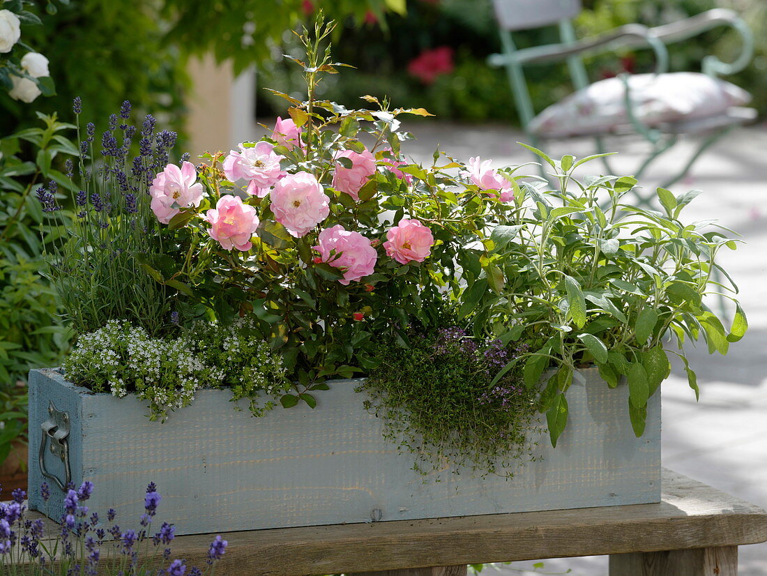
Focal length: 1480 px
**If I'm looking through this camera, how far away is the white flowering thyme? [m] Leave out the unit.**
1.35

**If I'm looking through this camera, how far away is the lavender plant @ (109, 227)? [m] Leave out the unit.**
1.42

**If I'm looking through this camera, how far away is the floral cushion? [m] Leave out the unit.**
3.18

**Can u tell how long the white flowering thyme is
[m] Leave out the unit.**
0.20

**Give an estimate of the overall length of the floral cushion. [m] Leave out the unit.**
0.47

**How far from the lavender plant @ (109, 227) is the white flowering thyme @ (177, 364)? [m] Leave out the unit.**
0.16

